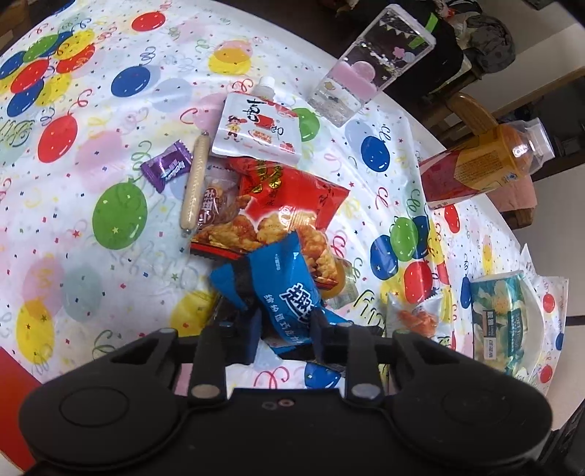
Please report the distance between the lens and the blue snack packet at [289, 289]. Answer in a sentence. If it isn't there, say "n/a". The camera sees the blue snack packet at [289, 289] at a depth of 14.1 centimeters.
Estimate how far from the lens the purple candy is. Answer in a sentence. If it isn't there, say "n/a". The purple candy appears at a camera distance of 18.6 centimeters.
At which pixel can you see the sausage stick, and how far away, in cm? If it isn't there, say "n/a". [196, 185], 19.5 centimeters
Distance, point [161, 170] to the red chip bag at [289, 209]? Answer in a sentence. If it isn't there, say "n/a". The distance of point [161, 170] from the red chip bag at [289, 209] is about 10.5 centimeters.
